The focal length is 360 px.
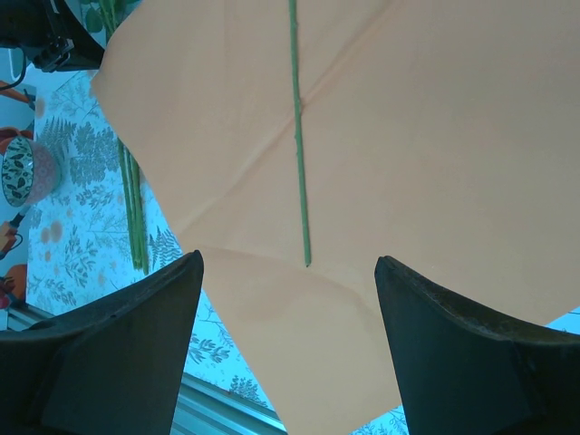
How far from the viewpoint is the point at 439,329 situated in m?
0.086

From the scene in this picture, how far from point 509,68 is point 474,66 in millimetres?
25

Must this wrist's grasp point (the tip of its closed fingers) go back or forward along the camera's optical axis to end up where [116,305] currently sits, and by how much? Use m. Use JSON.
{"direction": "back", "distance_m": 0.060}

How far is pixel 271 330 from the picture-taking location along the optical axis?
38.3 centimetres

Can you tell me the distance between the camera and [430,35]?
0.302m

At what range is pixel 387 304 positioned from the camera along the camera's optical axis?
0.131m

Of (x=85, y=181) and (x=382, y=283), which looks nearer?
(x=382, y=283)

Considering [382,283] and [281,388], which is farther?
[281,388]

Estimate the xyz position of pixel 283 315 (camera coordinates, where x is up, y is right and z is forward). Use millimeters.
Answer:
(-105, -9, 376)

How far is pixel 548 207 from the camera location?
25.9 cm

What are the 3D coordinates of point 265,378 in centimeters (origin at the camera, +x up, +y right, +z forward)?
(-17.7, -2.8, 38.6)

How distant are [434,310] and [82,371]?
78 millimetres

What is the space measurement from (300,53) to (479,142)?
0.198 meters

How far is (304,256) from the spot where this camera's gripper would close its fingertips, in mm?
216

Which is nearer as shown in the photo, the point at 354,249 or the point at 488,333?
the point at 488,333

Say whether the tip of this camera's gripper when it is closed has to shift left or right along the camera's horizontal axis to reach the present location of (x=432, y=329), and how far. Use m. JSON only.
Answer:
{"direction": "right", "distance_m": 0.037}

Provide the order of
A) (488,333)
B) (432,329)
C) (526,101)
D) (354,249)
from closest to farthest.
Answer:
(488,333) → (432,329) → (526,101) → (354,249)

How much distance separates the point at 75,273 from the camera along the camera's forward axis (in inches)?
23.29

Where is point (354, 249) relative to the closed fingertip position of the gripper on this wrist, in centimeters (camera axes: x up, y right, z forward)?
(-1.2, 6.1, 18.7)

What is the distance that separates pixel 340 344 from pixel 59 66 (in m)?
0.495

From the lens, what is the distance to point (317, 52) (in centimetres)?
35.8

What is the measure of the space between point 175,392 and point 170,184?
0.386 m

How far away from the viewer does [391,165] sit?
319 mm

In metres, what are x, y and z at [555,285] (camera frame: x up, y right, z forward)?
(-0.050, 0.192, 0.256)

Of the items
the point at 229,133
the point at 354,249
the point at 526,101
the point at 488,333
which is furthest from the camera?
the point at 229,133

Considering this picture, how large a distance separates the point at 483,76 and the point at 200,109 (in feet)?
1.022

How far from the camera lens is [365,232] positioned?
13.00 inches
